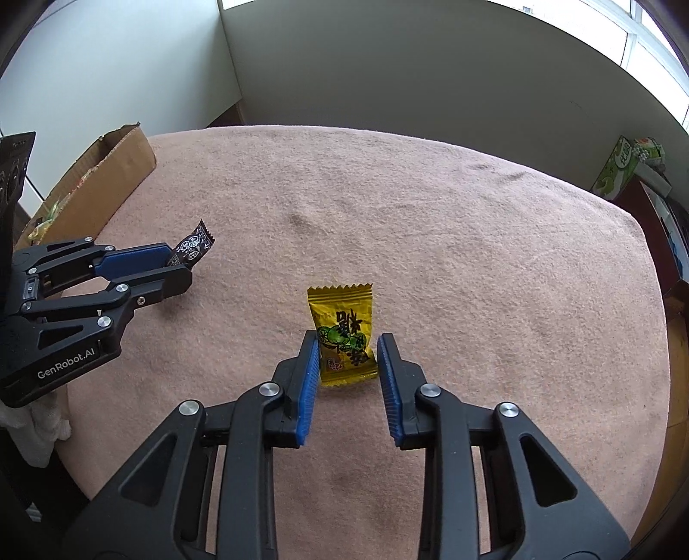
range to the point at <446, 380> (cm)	12.0
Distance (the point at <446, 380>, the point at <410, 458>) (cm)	4.3
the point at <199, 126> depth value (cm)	54.8
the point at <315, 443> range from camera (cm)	10.7
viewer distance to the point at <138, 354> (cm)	13.1
